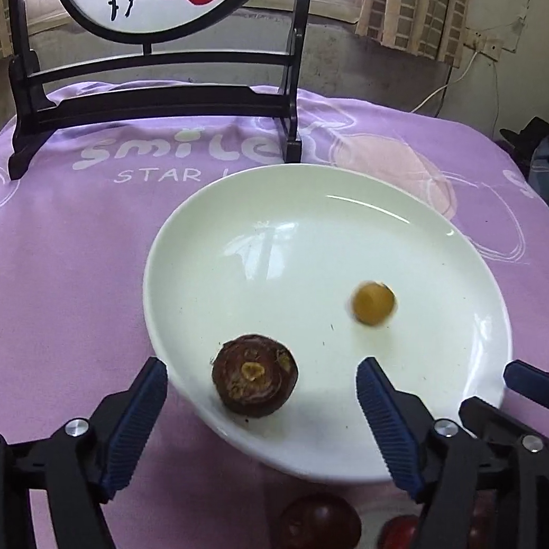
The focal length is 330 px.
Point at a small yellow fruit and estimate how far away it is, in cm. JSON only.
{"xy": [372, 303], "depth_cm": 19.6}
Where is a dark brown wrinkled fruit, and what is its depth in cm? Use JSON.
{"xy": [255, 371], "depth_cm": 15.5}
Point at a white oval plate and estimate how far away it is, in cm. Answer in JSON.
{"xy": [270, 251], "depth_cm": 24.1}
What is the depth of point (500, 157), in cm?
42.7
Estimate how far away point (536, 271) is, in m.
0.266
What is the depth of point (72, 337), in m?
0.185
